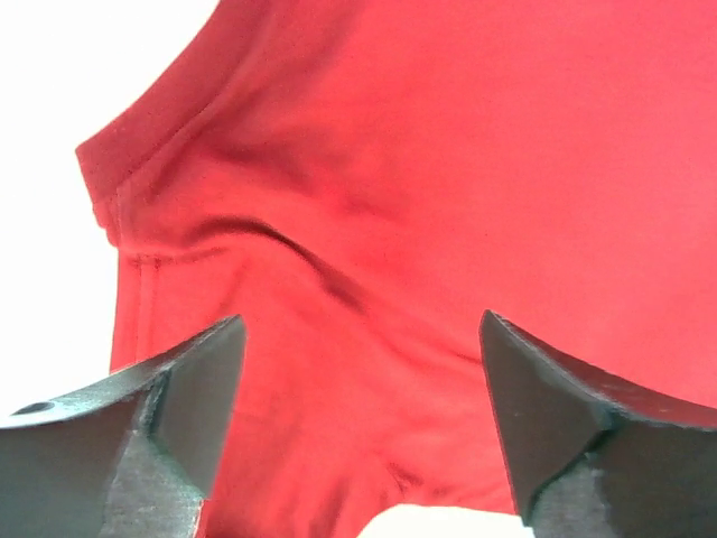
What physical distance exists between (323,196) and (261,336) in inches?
3.40

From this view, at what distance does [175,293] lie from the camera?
219mm

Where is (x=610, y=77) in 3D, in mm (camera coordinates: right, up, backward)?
(152, 120, -270)

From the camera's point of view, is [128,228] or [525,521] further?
[128,228]

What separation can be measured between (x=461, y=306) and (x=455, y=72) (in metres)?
0.15

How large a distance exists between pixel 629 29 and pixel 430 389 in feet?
0.86

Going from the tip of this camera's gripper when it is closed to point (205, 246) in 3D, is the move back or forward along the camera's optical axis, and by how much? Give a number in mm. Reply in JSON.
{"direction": "forward", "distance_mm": 65}

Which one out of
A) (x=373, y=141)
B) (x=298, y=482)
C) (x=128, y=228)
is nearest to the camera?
(x=128, y=228)

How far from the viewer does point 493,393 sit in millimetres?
136

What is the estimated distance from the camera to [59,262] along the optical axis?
193 millimetres

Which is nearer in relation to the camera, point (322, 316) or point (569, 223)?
point (322, 316)

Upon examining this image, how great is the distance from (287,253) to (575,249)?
21.0 cm

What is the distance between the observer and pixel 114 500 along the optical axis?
0.07 meters

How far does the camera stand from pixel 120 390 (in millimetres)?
84

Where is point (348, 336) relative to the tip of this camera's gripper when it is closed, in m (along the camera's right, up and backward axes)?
(-0.008, -0.022, -0.120)

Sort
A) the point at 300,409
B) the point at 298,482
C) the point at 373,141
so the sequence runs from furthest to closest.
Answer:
the point at 298,482
the point at 300,409
the point at 373,141

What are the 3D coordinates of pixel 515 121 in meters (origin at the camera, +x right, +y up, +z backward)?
(0.088, 0.087, -0.256)

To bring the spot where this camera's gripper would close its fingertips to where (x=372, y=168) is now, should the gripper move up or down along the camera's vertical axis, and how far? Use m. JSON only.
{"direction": "up", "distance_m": 0.072}

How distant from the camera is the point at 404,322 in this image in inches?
11.12

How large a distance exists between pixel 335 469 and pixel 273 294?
0.15 m

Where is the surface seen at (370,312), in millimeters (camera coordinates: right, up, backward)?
(3, -25, -269)

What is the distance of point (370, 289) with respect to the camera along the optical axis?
10.33 inches

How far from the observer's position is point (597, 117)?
27.8 cm

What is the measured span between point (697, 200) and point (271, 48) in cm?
34.9

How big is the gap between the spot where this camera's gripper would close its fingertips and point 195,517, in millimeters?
72

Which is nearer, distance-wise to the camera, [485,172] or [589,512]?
[589,512]

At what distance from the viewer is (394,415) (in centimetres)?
31.2
